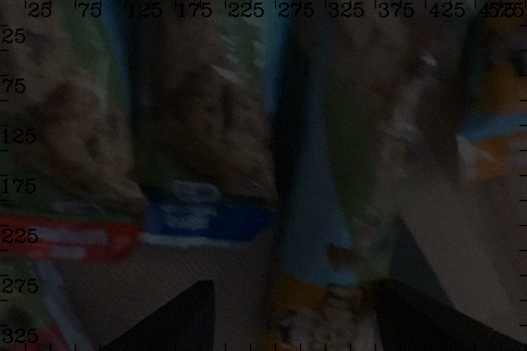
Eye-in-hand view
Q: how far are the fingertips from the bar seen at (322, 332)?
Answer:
13 millimeters
